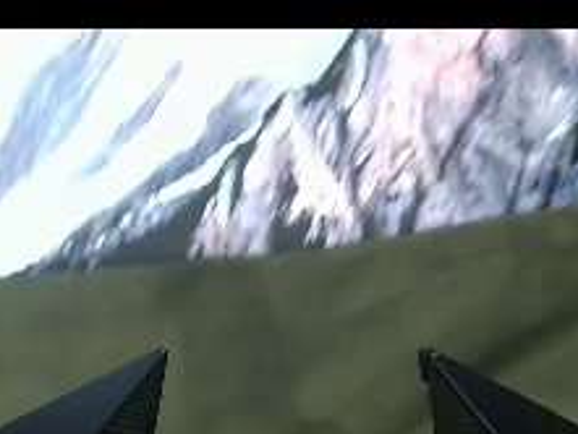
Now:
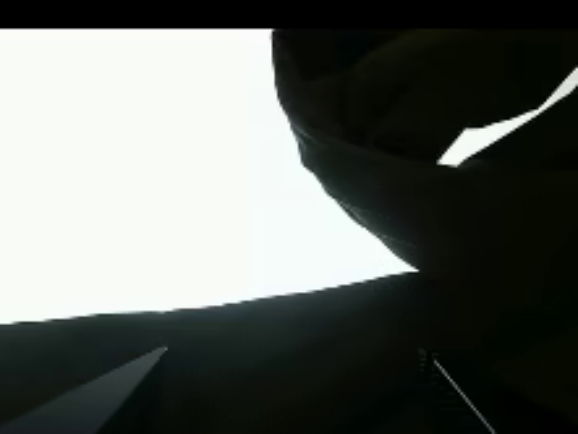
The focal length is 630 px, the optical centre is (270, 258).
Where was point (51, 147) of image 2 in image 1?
[144, 78]
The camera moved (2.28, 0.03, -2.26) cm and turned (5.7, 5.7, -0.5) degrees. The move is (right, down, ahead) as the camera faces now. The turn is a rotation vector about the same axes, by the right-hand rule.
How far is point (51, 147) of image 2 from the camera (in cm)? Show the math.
Match in image 1: (144, 78)
Lens distortion: small
Corrected for the turn = (144, 78) rotated by (-5.7, -5.7, 0.5) degrees = (82, 139)
Shift in x = 82 - 51 = 31 px
Pixels from centre = 82 - 270 = -188 px
Depth = (focal length * move right - pixels from centre * move ahead) / shift = (630 * 2.28 - (-188) * (-2.26)) / 31 = (1436.4 - 424.88) / 31 = 1011.52 / 31 = 32.6 cm
